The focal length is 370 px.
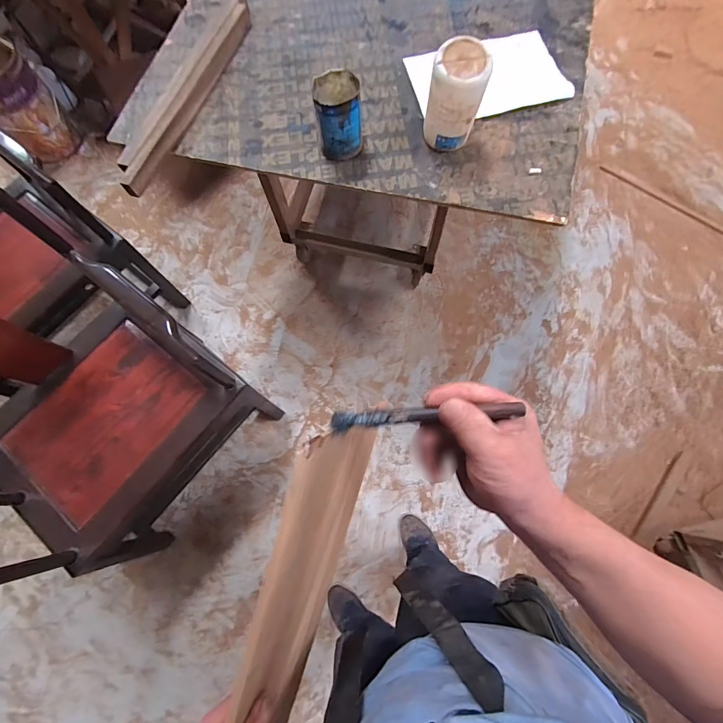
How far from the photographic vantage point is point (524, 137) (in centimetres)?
69.8

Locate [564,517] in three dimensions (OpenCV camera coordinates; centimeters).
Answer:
(14.7, 11.2, 26.6)

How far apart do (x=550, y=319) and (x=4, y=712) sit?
2.15 m

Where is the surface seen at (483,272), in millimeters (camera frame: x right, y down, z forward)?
(488, -353, 1469)

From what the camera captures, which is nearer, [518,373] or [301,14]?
[301,14]

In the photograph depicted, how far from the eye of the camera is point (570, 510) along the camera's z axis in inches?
10.67

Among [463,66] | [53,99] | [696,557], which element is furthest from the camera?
[53,99]

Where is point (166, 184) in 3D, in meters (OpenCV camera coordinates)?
(-0.873, -0.792, 1.649)

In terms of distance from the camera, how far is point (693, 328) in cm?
137.9

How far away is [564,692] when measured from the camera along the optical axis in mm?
344

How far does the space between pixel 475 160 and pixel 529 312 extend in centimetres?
87.5

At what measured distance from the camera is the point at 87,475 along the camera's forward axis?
0.94 m

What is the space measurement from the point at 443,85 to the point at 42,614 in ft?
5.74

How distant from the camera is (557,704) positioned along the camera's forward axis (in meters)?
0.33

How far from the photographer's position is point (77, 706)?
1122 mm

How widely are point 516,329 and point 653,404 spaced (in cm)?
53.6

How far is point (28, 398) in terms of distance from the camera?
982 millimetres

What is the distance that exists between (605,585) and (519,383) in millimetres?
1194

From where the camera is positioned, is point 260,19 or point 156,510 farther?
point 156,510

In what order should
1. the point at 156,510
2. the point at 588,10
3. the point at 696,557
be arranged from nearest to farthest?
the point at 588,10 → the point at 696,557 → the point at 156,510

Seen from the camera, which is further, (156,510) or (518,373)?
(518,373)

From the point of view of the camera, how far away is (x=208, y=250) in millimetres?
1571

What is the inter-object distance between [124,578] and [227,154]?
50.72 inches
